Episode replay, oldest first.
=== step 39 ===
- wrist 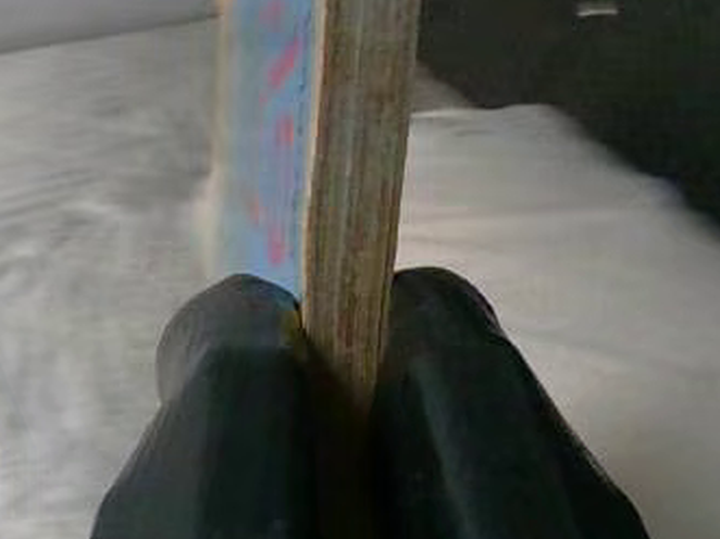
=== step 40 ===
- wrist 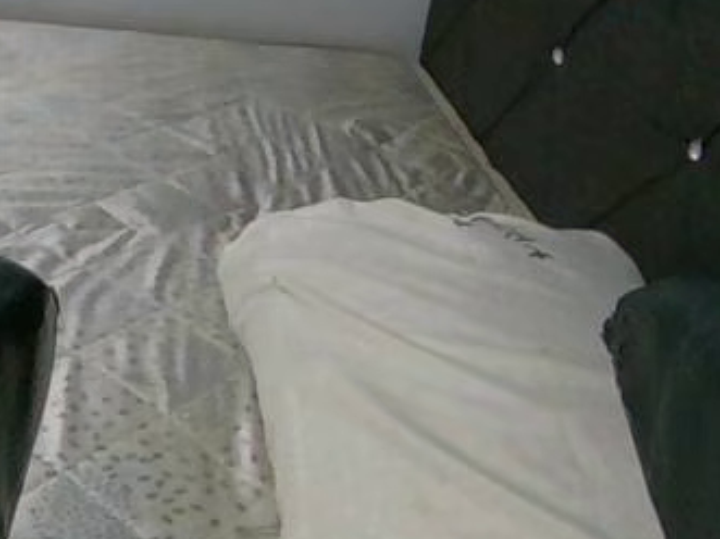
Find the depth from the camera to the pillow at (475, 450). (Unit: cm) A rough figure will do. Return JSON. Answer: {"estimate_cm": 45}
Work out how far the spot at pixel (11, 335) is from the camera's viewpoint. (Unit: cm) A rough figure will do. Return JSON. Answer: {"estimate_cm": 8}
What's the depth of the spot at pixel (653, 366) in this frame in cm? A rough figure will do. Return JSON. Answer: {"estimate_cm": 10}
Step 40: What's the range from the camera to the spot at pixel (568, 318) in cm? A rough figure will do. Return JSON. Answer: {"estimate_cm": 57}
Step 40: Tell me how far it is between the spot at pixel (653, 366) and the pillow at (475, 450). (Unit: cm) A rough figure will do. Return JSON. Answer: {"estimate_cm": 37}
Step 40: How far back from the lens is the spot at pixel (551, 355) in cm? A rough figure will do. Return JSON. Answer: {"estimate_cm": 52}
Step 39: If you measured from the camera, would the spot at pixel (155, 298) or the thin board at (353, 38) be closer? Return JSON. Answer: {"estimate": "thin board at (353, 38)"}
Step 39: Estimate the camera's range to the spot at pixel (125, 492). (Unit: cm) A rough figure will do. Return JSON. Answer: {"estimate_cm": 7}
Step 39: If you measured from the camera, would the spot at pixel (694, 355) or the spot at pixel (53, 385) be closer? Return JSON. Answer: {"estimate": "spot at pixel (694, 355)"}
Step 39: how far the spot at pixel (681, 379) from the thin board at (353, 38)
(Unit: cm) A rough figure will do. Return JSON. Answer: {"estimate_cm": 41}
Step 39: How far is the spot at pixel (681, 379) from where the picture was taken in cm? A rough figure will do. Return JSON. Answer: {"estimate_cm": 45}
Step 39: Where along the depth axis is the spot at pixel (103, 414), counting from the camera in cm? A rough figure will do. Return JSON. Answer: {"estimate_cm": 65}
